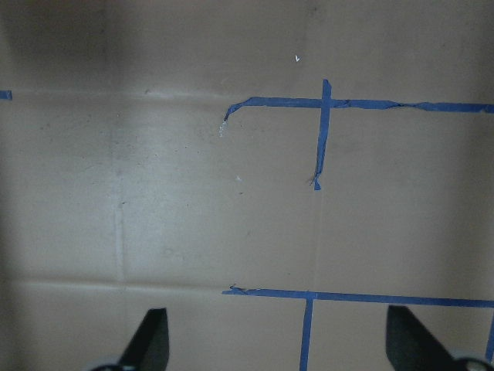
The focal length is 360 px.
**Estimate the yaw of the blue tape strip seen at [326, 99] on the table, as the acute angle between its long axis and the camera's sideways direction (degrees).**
87

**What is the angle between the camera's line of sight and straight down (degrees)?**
13

